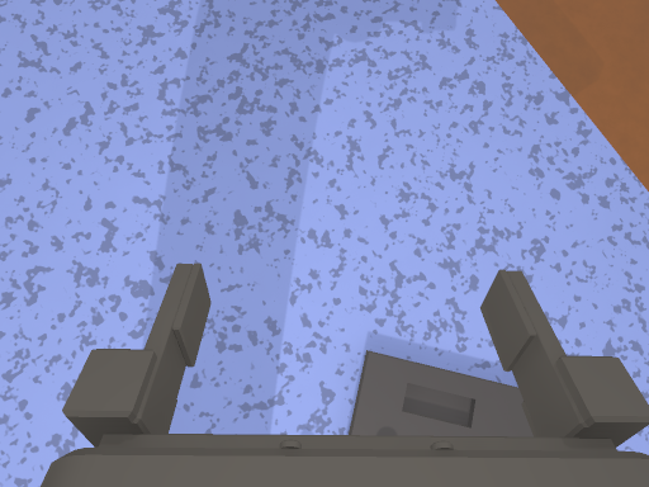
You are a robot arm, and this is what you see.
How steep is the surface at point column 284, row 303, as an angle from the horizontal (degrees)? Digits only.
0
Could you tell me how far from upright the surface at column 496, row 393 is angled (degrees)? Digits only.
90
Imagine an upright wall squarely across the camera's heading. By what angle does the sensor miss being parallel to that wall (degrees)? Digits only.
79
